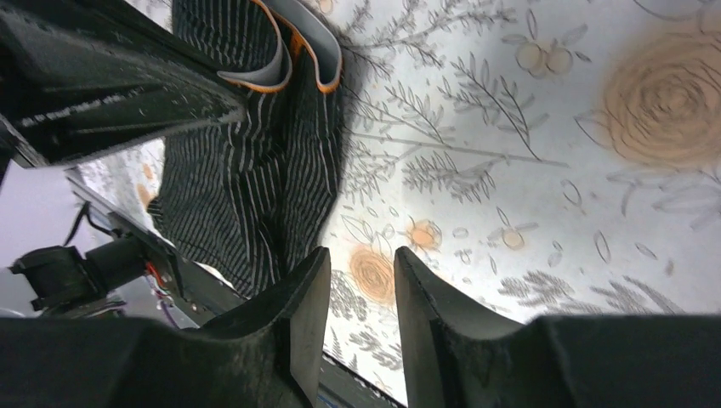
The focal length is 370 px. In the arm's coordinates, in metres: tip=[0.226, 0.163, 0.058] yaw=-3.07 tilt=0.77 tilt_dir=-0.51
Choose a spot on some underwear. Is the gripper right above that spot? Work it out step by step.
Underwear: pixel (241, 206)
Going straight down, the gripper lands at: (431, 204)
Gap right in the picture ≈ -0.144 m
Gap up in the picture ≈ -0.039 m
Picture right, in the arm's axes = (cos(yaw), sin(yaw)) = (cos(-3.07), sin(-3.07)) = (-0.997, -0.072)
Picture up, in the arm's axes = (-sin(yaw), cos(yaw)) = (0.072, -0.997)
Move = gap right × picture right + gap up × picture up = -0.144 × (-0.997, -0.072) + (-0.039) × (0.072, -0.997) = (0.141, 0.049) m
Target = tip + move = (0.226, 0.163) + (0.141, 0.049) = (0.367, 0.212) m
Distance to move = √(0.141² + 0.049²) = 0.149 m
Lined up (within 0.02 m)? 0.149 ≥ 0.02, so no
